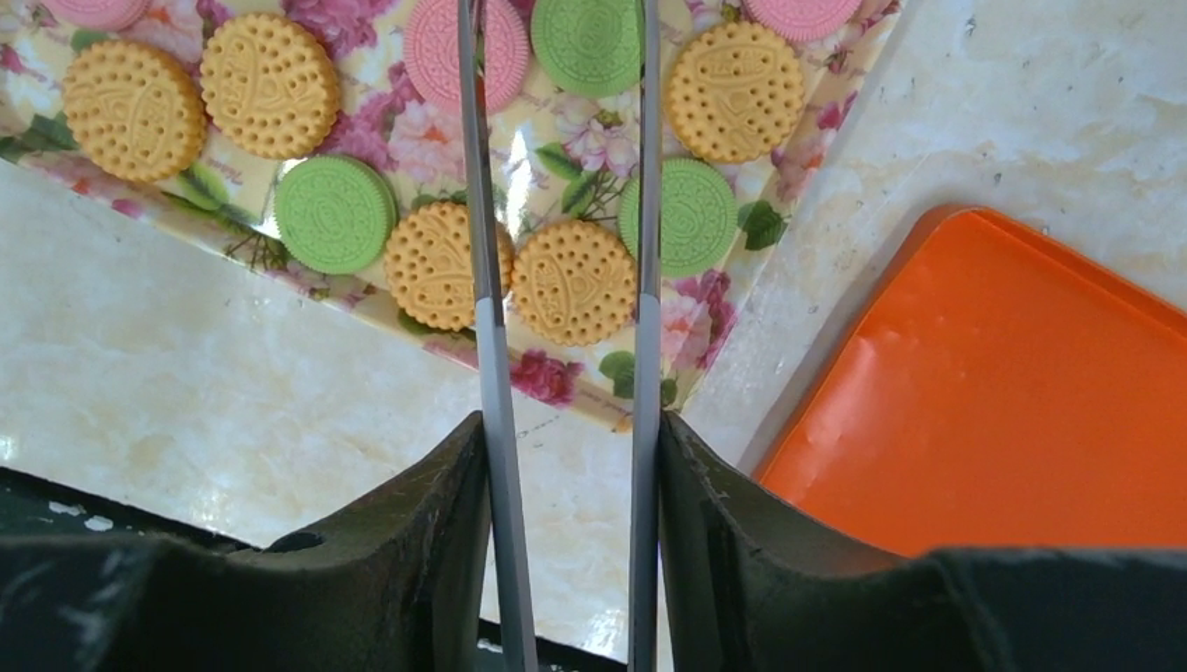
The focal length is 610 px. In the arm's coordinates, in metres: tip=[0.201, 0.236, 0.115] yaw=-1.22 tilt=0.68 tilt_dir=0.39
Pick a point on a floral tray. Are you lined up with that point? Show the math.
Floral tray: at (562, 133)
Spot straight below the gripper: (588, 350)
Error right in the image ~ -0.011 m
Error up in the image ~ 0.081 m
Image right, in the arm's axes = (cos(yaw), sin(yaw)) = (cos(-1.22), sin(-1.22)) = (0.344, -0.939)
Image up, in the arm's axes = (-sin(yaw), cos(yaw)) = (0.939, 0.344)
Move = error right * image right + error up * image up = -0.011 * (0.344, -0.939) + 0.081 * (0.939, 0.344) = (0.072, 0.038) m
Target = tip + move = (0.201, 0.236) + (0.072, 0.038) = (0.273, 0.274) m
Distance to move = sqrt(0.072**2 + 0.038**2) = 0.081 m
Lined up (within 0.02 m)? 0.081 >= 0.02, so no
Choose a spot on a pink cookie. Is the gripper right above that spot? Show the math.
Pink cookie: at (430, 34)
Spot straight below the gripper: (588, 350)
Error right in the image ~ -0.057 m
Error up in the image ~ 0.114 m
Image right, in the arm's axes = (cos(yaw), sin(yaw)) = (cos(-1.22), sin(-1.22)) = (0.344, -0.939)
Image up, in the arm's axes = (-sin(yaw), cos(yaw)) = (0.939, 0.344)
Move = error right * image right + error up * image up = -0.057 * (0.344, -0.939) + 0.114 * (0.939, 0.344) = (0.087, 0.093) m
Target = tip + move = (0.201, 0.236) + (0.087, 0.093) = (0.288, 0.329) m
Distance to move = sqrt(0.087**2 + 0.093**2) = 0.127 m
Lined up (within 0.02 m)? 0.127 >= 0.02, so no
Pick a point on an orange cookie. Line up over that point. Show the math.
Orange cookie: at (133, 104)
Spot straight below the gripper: (588, 350)
Error right in the image ~ -0.164 m
Error up in the image ~ 0.089 m
Image right, in the arm's axes = (cos(yaw), sin(yaw)) = (cos(-1.22), sin(-1.22)) = (0.344, -0.939)
Image up, in the arm's axes = (-sin(yaw), cos(yaw)) = (0.939, 0.344)
Move = error right * image right + error up * image up = -0.164 * (0.344, -0.939) + 0.089 * (0.939, 0.344) = (0.027, 0.185) m
Target = tip + move = (0.201, 0.236) + (0.027, 0.185) = (0.228, 0.421) m
Distance to move = sqrt(0.027**2 + 0.185**2) = 0.187 m
Lined up before the move (within 0.02 m)? 0.187 >= 0.02, so no
